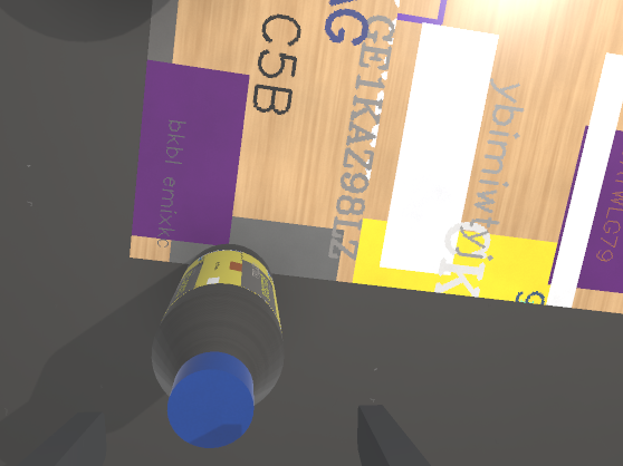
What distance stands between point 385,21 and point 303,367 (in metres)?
0.220

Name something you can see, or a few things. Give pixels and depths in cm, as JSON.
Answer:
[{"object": "bottle", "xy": [219, 346], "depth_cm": 17.2}]

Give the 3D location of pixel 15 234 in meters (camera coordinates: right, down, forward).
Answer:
(-0.177, 0.001, 0.258)

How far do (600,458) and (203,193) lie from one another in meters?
0.335

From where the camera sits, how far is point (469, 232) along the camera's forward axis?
0.296 metres

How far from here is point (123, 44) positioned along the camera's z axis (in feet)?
0.800

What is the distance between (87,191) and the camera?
258mm

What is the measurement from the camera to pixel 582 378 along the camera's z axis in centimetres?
32.9

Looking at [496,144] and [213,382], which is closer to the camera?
[213,382]

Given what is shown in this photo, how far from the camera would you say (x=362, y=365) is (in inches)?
12.03

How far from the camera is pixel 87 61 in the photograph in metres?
0.243

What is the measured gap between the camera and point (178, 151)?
0.854ft

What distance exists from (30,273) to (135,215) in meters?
0.073

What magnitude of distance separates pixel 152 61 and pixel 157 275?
0.128m

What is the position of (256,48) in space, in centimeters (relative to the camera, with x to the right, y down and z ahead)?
(-3.2, -10.7, 25.4)

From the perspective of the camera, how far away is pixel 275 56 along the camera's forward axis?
25.7 cm
